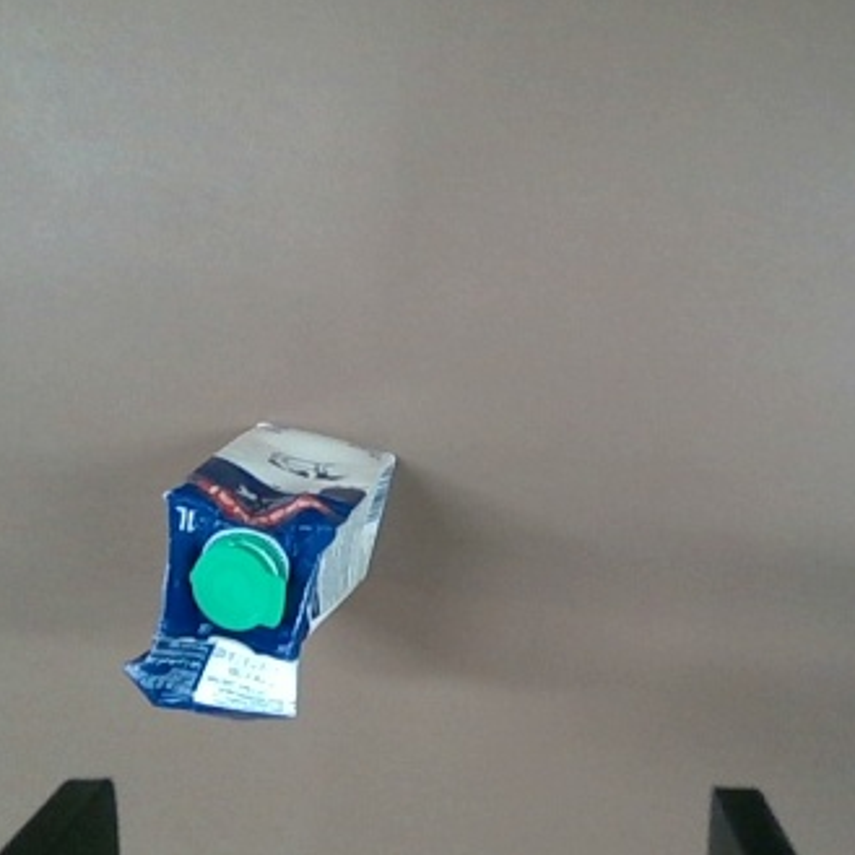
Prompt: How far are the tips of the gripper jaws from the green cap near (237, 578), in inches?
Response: 7.7

